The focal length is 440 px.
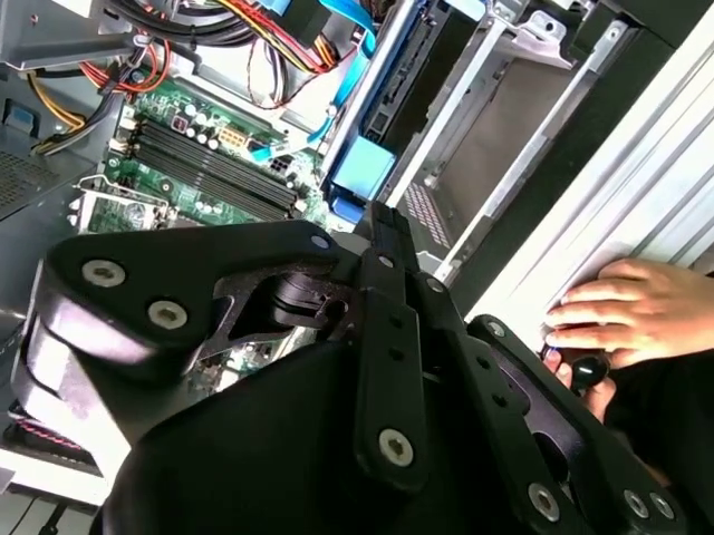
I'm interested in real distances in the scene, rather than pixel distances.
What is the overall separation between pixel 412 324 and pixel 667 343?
1.320 ft

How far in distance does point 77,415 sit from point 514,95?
0.968 ft

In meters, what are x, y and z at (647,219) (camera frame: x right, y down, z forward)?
(0.267, -0.042, 0.400)

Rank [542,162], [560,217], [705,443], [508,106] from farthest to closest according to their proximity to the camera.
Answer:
1. [705,443]
2. [560,217]
3. [508,106]
4. [542,162]

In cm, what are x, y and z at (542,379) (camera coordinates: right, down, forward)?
(4.6, 2.8, 10.9)

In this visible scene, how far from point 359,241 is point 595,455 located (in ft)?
0.27

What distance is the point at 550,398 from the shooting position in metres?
0.10

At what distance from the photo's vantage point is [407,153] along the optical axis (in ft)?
0.71

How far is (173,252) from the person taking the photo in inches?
3.30

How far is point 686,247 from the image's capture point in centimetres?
41.3

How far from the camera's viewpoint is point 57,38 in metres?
0.22

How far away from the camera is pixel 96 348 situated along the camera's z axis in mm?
67

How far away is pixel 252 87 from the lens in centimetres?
33.5

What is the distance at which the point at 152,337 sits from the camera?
0.216 feet

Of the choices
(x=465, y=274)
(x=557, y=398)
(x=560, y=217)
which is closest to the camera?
(x=557, y=398)

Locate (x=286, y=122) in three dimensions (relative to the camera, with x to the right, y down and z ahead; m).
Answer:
(-0.055, -0.113, 0.348)

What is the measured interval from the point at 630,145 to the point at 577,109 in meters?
0.23

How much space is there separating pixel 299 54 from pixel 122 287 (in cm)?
23.7

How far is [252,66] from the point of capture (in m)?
0.33

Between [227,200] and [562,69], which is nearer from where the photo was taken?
[562,69]

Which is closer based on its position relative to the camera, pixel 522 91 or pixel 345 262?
pixel 345 262

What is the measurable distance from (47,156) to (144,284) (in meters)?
0.35

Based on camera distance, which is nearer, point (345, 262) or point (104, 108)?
point (345, 262)
